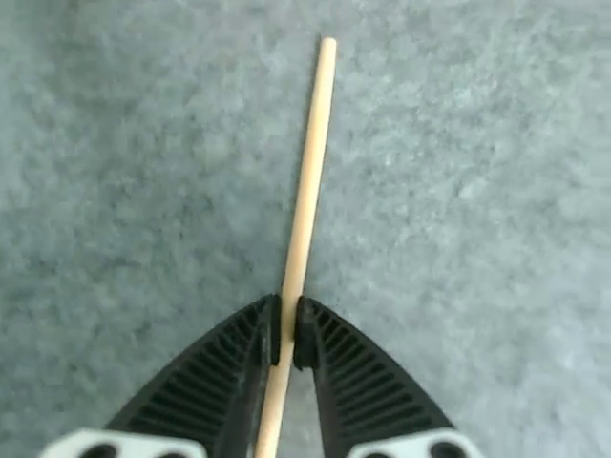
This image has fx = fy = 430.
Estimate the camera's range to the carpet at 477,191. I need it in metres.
about 0.118 meters
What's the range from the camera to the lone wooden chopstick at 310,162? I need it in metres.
about 0.118 meters
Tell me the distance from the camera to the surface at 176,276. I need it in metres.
about 0.121 meters
